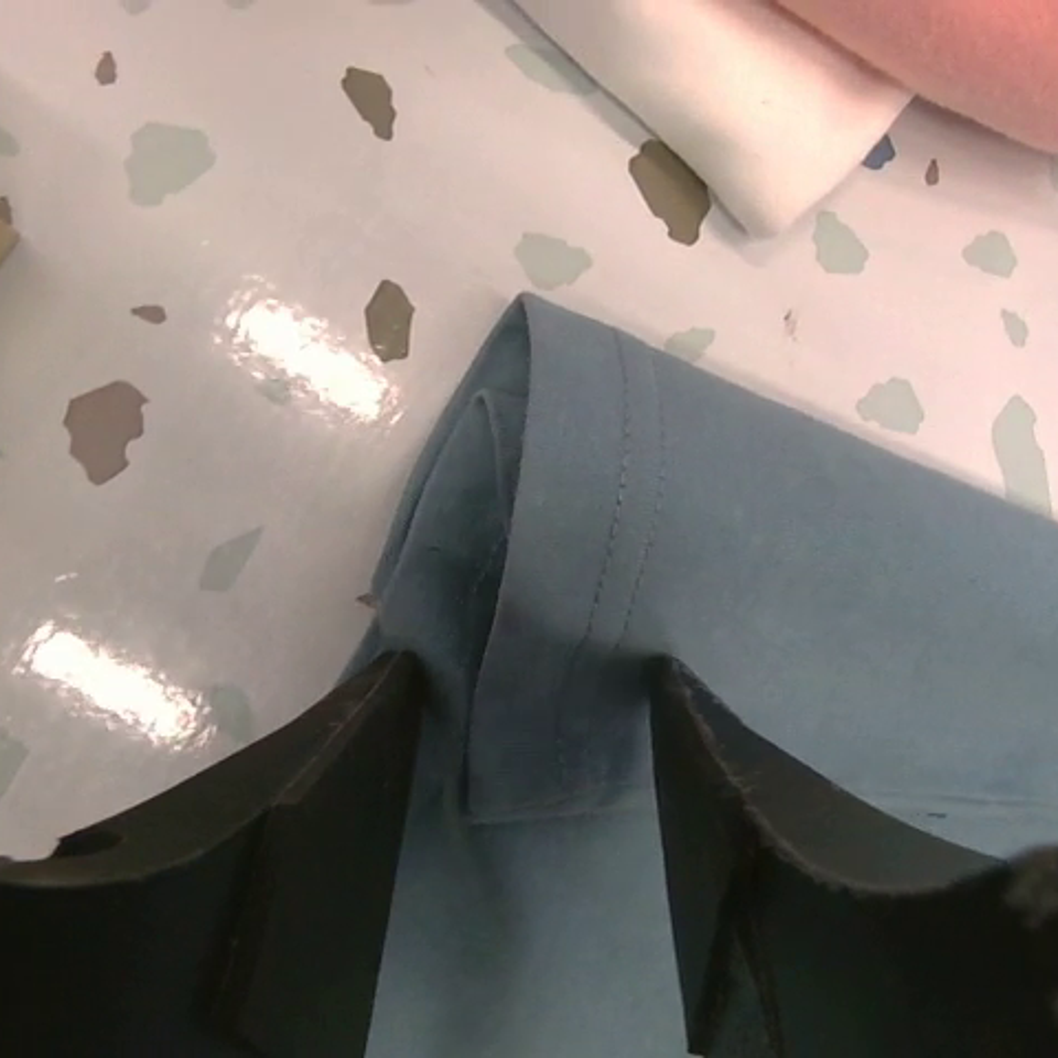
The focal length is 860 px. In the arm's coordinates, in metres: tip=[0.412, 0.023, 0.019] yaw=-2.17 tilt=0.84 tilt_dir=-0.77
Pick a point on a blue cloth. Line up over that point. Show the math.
Blue cloth: at (990, 673)
Spot straight below the gripper: (533, 677)
Offset right in the image ≈ 0.091 m
Offset up in the image ≈ -0.002 m
Image right, in the arm's axes = (cos(yaw), sin(yaw)) = (cos(-2.17), sin(-2.17)) = (-0.564, -0.826)
Image up, in the arm's axes = (-sin(yaw), cos(yaw)) = (0.826, -0.564)
Move = offset right × image right + offset up × image up = 0.091 × (-0.564, -0.826) + (-0.002) × (0.826, -0.564) = (-0.053, -0.074) m
Target = tip + move = (0.412, 0.023) + (-0.053, -0.074) = (0.359, -0.051) m
Distance to move = √((-0.053)² + (-0.074)²) = 0.091 m
Lined up already (within 0.02 m)? 0.091 ≥ 0.02, so no
